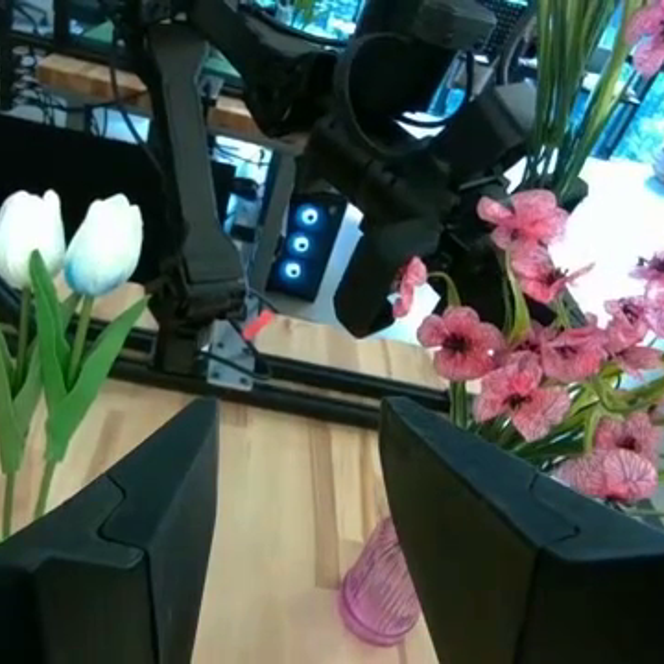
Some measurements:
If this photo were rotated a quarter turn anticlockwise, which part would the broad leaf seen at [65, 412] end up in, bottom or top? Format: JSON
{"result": "bottom"}
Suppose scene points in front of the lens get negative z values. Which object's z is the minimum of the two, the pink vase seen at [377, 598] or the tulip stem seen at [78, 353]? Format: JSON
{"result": "the pink vase"}
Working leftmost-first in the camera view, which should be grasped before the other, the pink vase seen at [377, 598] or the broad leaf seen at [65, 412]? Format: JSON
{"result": "the broad leaf"}
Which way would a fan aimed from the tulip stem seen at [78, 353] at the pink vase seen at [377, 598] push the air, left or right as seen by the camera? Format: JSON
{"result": "right"}
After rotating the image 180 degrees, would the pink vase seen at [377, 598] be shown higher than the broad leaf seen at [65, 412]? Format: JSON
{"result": "yes"}
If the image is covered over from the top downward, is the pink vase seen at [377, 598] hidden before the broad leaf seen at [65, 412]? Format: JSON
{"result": "no"}
